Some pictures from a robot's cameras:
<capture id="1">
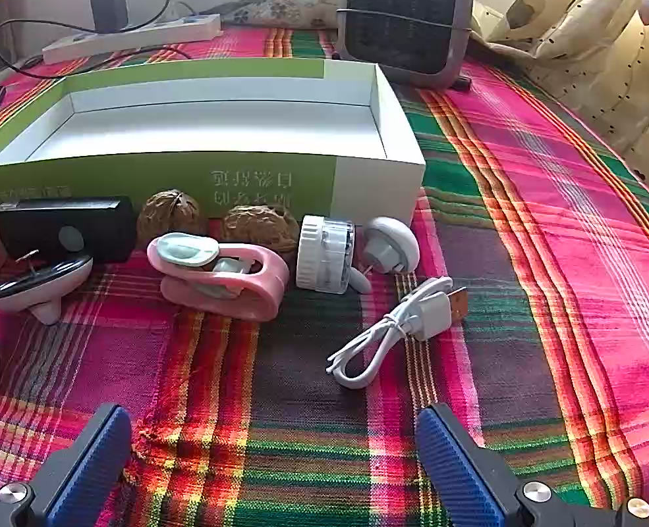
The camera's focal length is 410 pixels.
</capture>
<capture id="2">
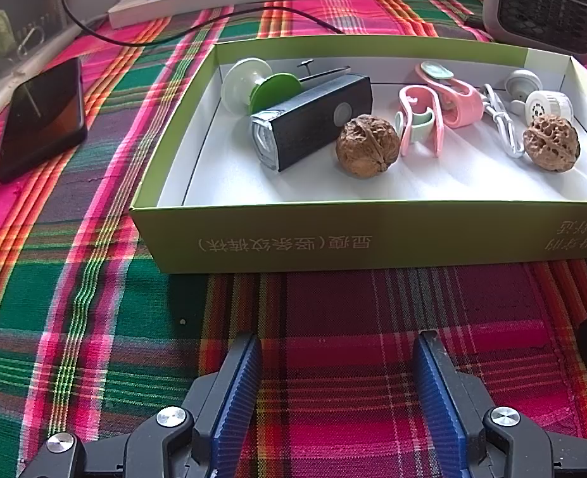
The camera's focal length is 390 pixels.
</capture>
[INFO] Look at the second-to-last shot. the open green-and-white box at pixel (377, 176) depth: 166 millimeters.
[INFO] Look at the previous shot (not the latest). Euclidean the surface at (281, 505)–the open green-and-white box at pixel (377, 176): 128 millimeters.
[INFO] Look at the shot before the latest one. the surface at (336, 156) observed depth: 159 millimeters.
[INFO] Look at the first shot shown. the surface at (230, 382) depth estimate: 124 millimeters.
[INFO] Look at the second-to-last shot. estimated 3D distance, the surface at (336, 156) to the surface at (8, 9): 724 millimeters.
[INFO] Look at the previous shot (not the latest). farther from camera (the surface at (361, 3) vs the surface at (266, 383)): The surface at (361, 3).
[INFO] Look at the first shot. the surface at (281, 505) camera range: 96 millimeters.
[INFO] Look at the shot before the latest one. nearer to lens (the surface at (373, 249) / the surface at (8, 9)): The surface at (373, 249).
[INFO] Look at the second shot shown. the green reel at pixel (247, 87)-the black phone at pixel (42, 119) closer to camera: The green reel.
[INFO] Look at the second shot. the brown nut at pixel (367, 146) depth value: 161 millimeters.
